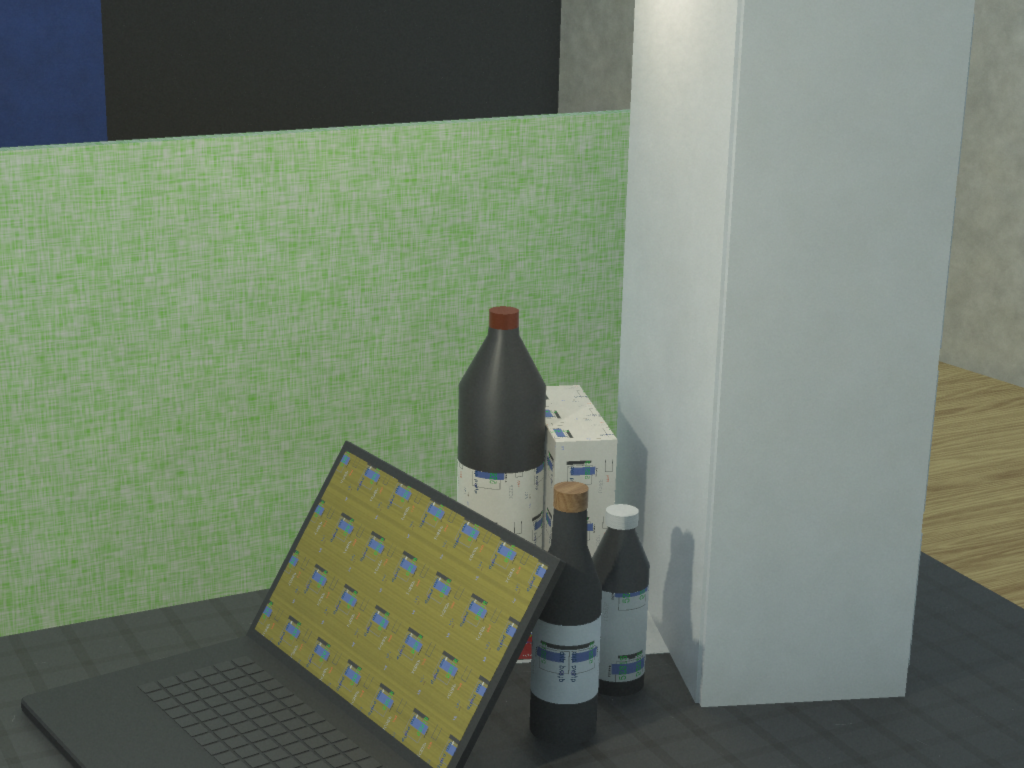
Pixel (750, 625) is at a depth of 5.3 feet.
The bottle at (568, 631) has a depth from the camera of 5.0 feet.
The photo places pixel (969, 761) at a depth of 5.1 feet.
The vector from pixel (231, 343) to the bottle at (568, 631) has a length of 2.5 feet.
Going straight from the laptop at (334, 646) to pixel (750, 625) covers 1.2 feet.
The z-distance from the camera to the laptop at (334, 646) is 5.3 feet.
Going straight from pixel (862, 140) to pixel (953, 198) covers 0.3 feet.
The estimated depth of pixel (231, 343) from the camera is 7.0 feet.
